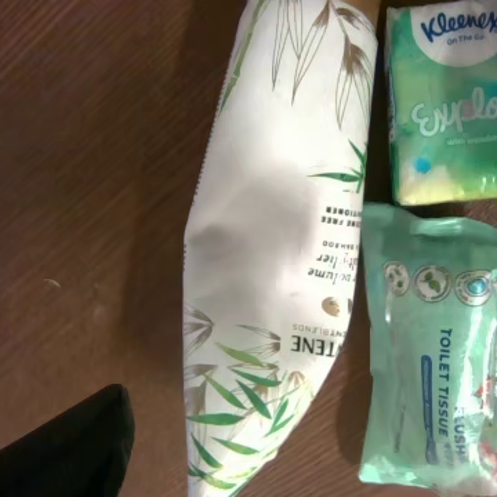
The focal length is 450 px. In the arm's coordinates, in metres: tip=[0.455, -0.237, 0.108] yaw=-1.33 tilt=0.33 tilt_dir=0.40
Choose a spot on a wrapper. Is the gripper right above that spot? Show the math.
Wrapper: at (272, 229)
Spot straight below the gripper: (326, 324)
Gap right in the picture ≈ -0.019 m
Gap up in the picture ≈ 0.033 m
Picture right, in the arm's axes = (cos(yaw), sin(yaw)) = (cos(-1.33), sin(-1.33)) = (0.238, -0.971)
Picture up, in the arm's axes = (-sin(yaw), cos(yaw)) = (0.971, 0.238)
Move = gap right · picture right + gap up · picture up = -0.019 · (0.238, -0.971) + 0.033 · (0.971, 0.238) = (0.028, 0.026) m
Target = tip + move = (0.455, -0.237) + (0.028, 0.026) = (0.483, -0.211) m
Distance to move = √(0.028² + 0.026²) = 0.038 m
Lined up (within 0.02 m)? 0.038 ≥ 0.02, so no
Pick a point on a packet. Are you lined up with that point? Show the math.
Packet: at (460, 42)
Spot straight below the gripper: (326, 324)
Gap right in the picture ≈ 0.046 m
Gap up in the picture ≈ 0.101 m
Picture right, in the arm's axes = (cos(yaw), sin(yaw)) = (cos(-1.33), sin(-1.33)) = (0.238, -0.971)
Picture up, in the arm's axes = (-sin(yaw), cos(yaw)) = (0.971, 0.238)
Move = gap right · picture right + gap up · picture up = 0.046 · (0.238, -0.971) + 0.101 · (0.971, 0.238) = (0.109, -0.021) m
Target = tip + move = (0.455, -0.237) + (0.109, -0.021) = (0.564, -0.258) m
Distance to move = √(0.109² + (-0.021)²) = 0.111 m
Lined up (within 0.02 m)? 0.111 ≥ 0.02, so no
